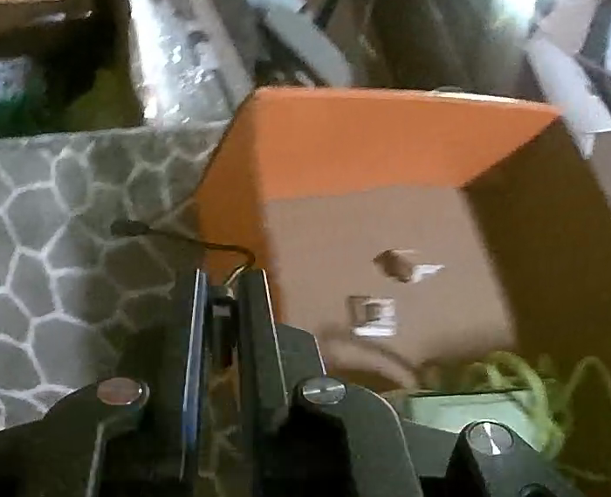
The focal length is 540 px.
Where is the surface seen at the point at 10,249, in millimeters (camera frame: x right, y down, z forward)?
(-139, 4, 229)

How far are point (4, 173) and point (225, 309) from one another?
0.185 metres

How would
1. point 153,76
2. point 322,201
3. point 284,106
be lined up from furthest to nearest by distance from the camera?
1. point 153,76
2. point 322,201
3. point 284,106

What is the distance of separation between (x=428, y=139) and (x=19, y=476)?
0.932 feet

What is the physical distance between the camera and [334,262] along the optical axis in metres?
0.314

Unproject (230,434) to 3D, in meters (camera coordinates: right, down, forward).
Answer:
(-0.033, 0.091, 0.248)

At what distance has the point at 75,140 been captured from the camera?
0.861 ft

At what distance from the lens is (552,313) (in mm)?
348

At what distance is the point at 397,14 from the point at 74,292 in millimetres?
643

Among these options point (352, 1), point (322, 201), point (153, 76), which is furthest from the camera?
point (352, 1)

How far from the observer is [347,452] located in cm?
7.0

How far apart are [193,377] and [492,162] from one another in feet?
1.075

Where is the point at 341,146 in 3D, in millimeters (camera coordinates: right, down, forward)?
(20, -54, 282)

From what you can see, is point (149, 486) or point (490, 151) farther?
point (490, 151)

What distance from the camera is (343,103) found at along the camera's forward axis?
0.802 feet

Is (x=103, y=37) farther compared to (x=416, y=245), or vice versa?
(x=103, y=37)

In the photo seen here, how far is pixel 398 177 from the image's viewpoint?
0.343m

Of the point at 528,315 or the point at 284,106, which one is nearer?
the point at 284,106

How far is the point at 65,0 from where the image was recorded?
1.650 ft

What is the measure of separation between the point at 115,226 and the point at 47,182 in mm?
42

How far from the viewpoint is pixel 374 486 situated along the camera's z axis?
0.207ft

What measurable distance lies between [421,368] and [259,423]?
0.251 meters

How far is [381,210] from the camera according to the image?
343 millimetres
